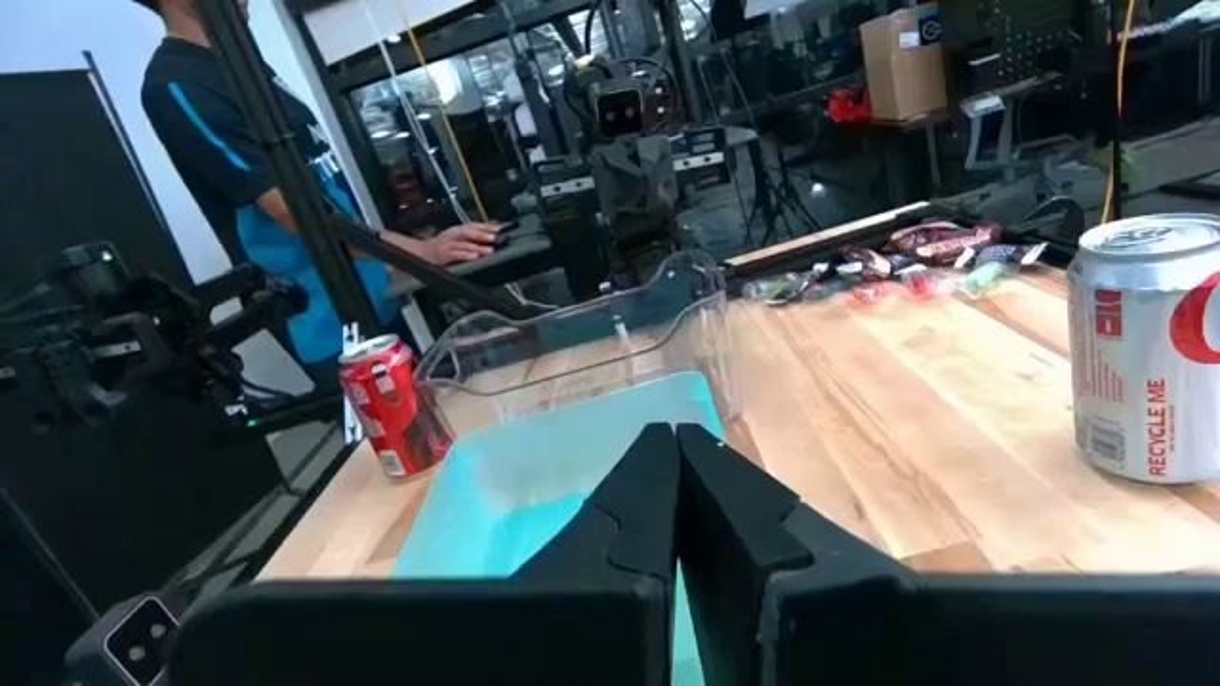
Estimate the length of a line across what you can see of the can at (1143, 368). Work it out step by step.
Real size ≈ 12.9 cm
Endpoints: (1143, 218), (1143, 481)
Apparent size = 481 - 218 = 263 px
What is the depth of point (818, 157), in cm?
312.3
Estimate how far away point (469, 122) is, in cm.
354.2
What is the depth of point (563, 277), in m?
1.25
